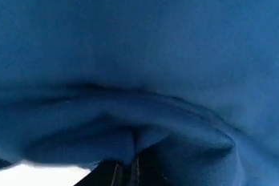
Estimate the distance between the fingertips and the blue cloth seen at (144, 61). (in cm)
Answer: It measures 4.4 cm.
